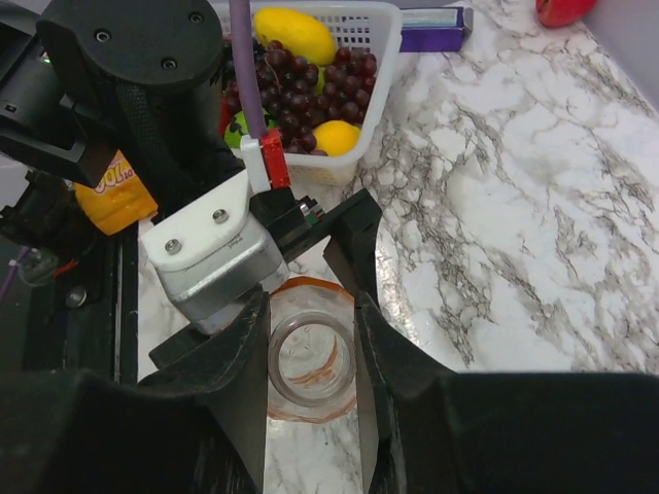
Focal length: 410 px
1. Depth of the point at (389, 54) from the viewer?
Roughly 48.5 cm.
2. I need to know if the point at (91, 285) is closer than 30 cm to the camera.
No
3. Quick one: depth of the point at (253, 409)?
About 9.1 cm from the camera.
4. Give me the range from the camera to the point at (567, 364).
It's 40.5 cm away.
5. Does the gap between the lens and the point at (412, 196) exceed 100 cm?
No
